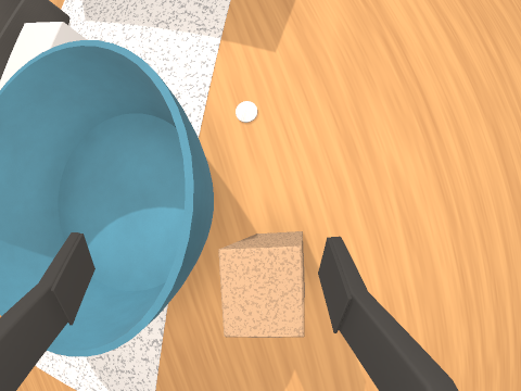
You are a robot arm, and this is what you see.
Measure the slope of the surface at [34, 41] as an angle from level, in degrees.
0 degrees

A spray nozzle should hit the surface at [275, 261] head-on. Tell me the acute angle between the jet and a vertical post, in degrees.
0 degrees

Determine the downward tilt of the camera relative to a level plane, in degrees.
82 degrees

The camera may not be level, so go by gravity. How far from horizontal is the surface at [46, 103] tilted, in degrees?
80 degrees

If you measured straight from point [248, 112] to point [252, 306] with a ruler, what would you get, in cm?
18.9 centimeters

